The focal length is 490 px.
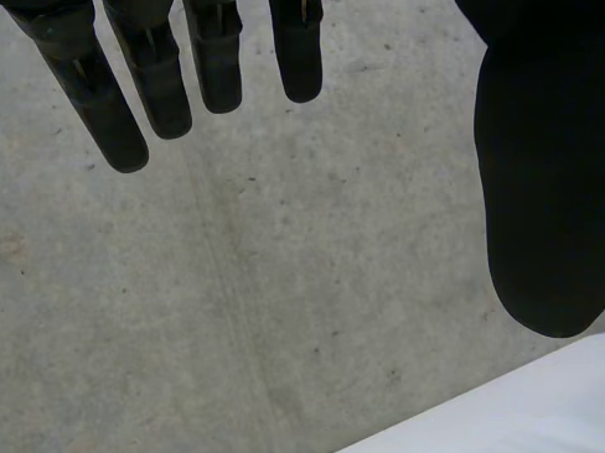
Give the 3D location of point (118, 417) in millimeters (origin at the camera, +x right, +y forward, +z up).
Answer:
(-240, 620, -250)

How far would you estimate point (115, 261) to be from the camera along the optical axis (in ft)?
2.121

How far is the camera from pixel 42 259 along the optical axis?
61.8 centimetres

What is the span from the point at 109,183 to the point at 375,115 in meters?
0.426

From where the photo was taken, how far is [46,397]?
23.46 inches

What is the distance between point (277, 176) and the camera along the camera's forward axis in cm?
73.9

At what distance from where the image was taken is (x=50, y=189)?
633mm

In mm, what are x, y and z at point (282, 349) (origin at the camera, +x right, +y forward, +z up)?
(-30, 704, -181)

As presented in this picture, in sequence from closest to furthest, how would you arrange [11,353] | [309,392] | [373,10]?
[11,353], [309,392], [373,10]

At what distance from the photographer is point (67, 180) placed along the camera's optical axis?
642 millimetres

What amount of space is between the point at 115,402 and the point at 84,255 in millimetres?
197

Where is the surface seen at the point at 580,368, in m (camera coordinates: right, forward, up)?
(0.440, 0.748, -0.225)

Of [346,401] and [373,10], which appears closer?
[346,401]

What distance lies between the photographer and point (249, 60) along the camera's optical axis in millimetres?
749

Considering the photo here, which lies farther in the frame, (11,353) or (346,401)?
(346,401)

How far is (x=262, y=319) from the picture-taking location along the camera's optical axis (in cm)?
70.1

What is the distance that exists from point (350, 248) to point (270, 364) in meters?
0.216

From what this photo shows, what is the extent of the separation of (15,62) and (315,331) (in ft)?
1.788

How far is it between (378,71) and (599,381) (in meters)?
0.585

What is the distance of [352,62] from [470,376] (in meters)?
0.559

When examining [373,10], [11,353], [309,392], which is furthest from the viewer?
[373,10]

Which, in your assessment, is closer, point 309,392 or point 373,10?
point 309,392

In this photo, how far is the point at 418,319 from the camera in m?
0.785
